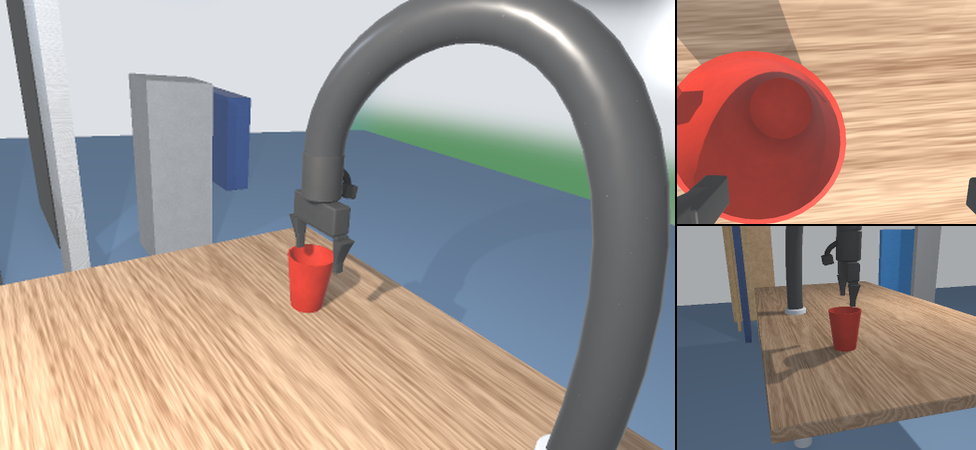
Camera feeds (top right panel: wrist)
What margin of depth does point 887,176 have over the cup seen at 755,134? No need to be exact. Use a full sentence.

The camera's distance to point 887,176 is greater than its distance to the cup seen at 755,134 by 3 centimetres.

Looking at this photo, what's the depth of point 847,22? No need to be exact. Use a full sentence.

From where the picture was taken, point 847,22 is about 22 centimetres away.

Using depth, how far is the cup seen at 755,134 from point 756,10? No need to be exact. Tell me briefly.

Straight-line distance, the cup seen at 755,134 to point 756,10: 11 centimetres.

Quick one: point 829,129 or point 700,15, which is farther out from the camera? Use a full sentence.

Seen from the camera, of point 700,15 and point 829,129 the further one is point 700,15.

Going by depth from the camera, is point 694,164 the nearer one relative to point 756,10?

yes

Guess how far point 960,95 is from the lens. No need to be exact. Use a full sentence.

Seen from the camera, point 960,95 lies at a depth of 24 centimetres.

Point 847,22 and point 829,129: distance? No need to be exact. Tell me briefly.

As the crow flies, point 847,22 to point 829,129 is 11 centimetres.

